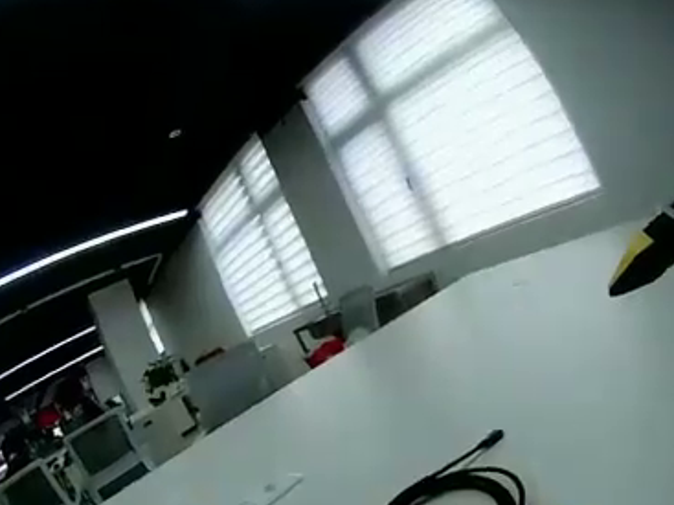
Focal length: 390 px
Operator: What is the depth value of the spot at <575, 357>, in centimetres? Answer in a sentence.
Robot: The estimated depth of the spot at <575, 357> from the camera is 41.7 cm.
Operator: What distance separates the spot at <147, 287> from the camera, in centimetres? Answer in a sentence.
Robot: The camera sees the spot at <147, 287> at a depth of 658.7 cm.
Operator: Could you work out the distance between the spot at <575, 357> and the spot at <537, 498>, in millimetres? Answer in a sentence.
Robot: The direct distance between the spot at <575, 357> and the spot at <537, 498> works out to 263 mm.
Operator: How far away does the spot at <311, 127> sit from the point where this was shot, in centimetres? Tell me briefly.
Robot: The spot at <311, 127> is at a depth of 318.4 cm.
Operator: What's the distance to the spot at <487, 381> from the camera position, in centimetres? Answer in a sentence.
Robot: The z-distance from the camera to the spot at <487, 381> is 48.8 cm.
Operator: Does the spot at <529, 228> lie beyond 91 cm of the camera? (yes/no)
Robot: yes
